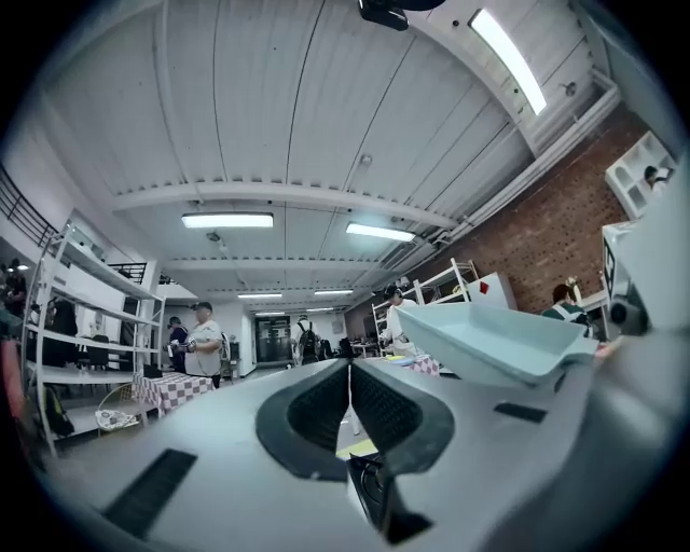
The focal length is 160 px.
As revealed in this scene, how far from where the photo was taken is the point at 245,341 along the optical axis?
191.60 inches

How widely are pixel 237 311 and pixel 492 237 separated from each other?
734.9 centimetres

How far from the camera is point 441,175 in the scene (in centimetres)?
200.6

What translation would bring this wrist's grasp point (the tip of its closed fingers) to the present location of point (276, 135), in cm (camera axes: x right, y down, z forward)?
(-73.2, -149.6, 116.8)

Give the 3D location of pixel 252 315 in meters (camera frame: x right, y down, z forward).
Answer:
(-3.446, 1.444, 5.369)

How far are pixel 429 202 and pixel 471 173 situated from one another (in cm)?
84.4

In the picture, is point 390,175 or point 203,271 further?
point 203,271

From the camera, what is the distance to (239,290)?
478.2 centimetres

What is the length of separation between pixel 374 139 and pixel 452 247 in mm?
2765

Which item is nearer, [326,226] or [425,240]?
[326,226]

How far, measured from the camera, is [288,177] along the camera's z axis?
1.786m

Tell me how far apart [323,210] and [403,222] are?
61.14 inches

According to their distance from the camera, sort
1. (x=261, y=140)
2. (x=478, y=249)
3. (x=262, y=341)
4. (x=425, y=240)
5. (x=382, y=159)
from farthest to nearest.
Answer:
(x=262, y=341), (x=425, y=240), (x=478, y=249), (x=382, y=159), (x=261, y=140)

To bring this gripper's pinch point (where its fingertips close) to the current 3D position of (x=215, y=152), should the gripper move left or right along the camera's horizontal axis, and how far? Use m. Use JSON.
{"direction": "left", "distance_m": 1.452}

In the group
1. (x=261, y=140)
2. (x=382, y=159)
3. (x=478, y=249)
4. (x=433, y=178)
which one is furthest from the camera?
(x=478, y=249)

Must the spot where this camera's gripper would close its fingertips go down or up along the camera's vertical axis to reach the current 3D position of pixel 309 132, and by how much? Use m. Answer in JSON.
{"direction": "up", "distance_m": 1.534}

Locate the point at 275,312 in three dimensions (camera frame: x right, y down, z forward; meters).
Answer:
(-2.463, 1.246, 5.246)

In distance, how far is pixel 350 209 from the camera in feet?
8.322

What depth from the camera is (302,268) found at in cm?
385.5

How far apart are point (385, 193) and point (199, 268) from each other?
4164 mm

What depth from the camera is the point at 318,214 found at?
2524 millimetres

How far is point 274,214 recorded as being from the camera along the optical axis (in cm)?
233.8

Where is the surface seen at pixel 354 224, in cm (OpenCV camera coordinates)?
(9.9, -73.7, 227.6)

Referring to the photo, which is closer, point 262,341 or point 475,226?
point 475,226

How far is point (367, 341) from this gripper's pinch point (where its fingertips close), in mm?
5822

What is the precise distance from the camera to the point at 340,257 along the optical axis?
3.955 m

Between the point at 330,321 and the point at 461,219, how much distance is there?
5049 millimetres
